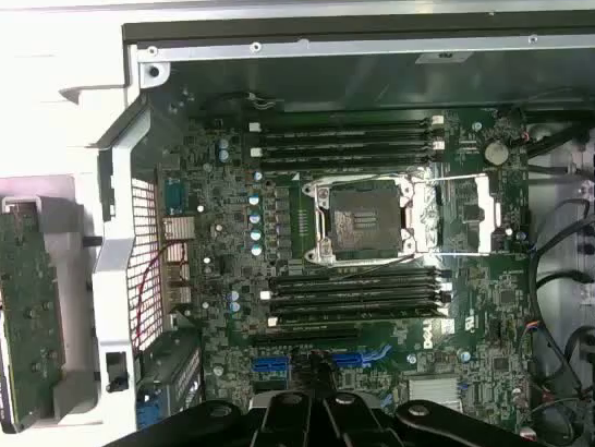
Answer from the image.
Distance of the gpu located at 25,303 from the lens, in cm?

Around 30.7 centimetres

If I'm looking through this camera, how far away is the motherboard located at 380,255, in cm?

Around 36.0 centimetres

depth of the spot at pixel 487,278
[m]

Around 0.366 metres

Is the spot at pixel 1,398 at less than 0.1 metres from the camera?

No

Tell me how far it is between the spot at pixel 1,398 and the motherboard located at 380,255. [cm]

Around 30.1 centimetres

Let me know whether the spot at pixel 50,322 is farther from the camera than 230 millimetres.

Yes

